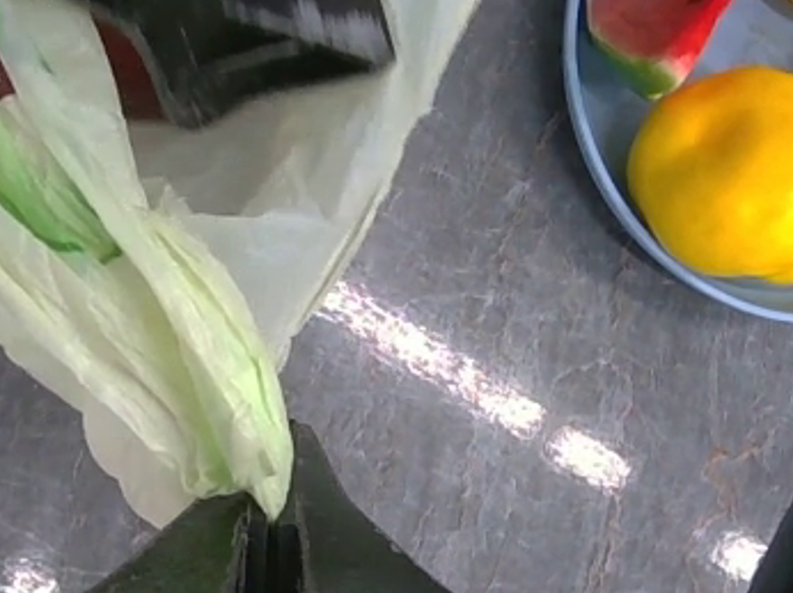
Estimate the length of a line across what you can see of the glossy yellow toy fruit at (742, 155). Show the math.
Real size: about 7.1 cm
Endpoints: (729, 274), (753, 67)
Size in the image = sqrt((753 - 729)^2 + (274 - 67)^2) = 208 px
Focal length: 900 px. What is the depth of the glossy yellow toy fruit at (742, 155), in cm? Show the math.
Distance = focal length * real size / size in the image = 900 * 7.1 / 208 = 30.7 cm
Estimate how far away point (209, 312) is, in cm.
11.6
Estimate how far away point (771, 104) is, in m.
0.294
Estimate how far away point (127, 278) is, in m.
0.118
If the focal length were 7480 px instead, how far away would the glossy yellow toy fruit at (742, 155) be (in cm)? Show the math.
Distance = focal length * real size / size in the image = 7480 * 7.1 / 208 = 255.3 cm
